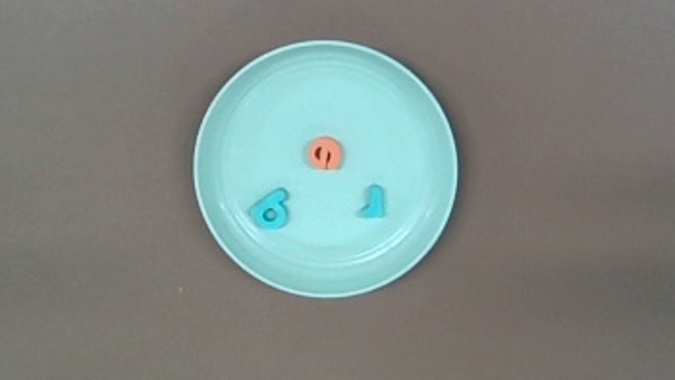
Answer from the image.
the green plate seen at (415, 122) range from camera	22.5 in
